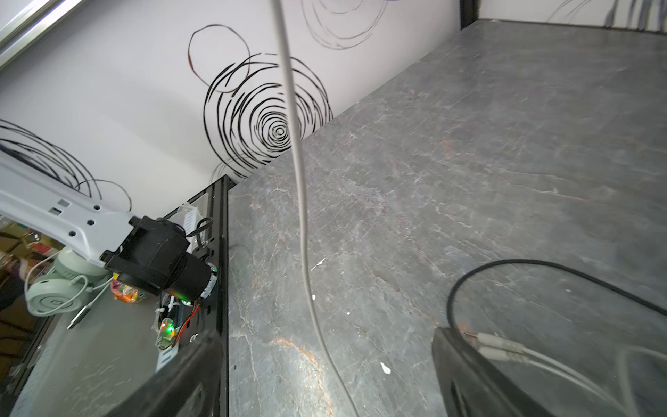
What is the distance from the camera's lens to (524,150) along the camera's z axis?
29.8 centimetres

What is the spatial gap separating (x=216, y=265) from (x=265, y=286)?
0.393 feet

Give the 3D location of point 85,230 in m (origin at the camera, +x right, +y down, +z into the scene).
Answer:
(-0.278, 0.026, 0.269)

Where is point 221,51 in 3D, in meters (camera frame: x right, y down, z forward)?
(-0.218, -0.303, 0.485)

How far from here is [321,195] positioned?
16.48 inches

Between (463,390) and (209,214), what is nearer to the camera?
(463,390)

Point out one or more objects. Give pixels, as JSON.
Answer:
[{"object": "cable", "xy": [299, 181]}]

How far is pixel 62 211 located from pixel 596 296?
1.740 ft

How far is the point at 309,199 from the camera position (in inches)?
16.78

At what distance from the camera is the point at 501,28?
477mm

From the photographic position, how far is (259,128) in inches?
23.47

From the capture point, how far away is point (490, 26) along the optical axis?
499 millimetres

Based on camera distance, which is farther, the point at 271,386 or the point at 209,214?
the point at 209,214

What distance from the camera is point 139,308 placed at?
0.453 metres

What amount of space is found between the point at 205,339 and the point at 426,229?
270 millimetres

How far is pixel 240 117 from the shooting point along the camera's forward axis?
1.860 feet

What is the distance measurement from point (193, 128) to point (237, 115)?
0.342 ft

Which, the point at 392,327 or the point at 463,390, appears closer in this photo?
the point at 463,390
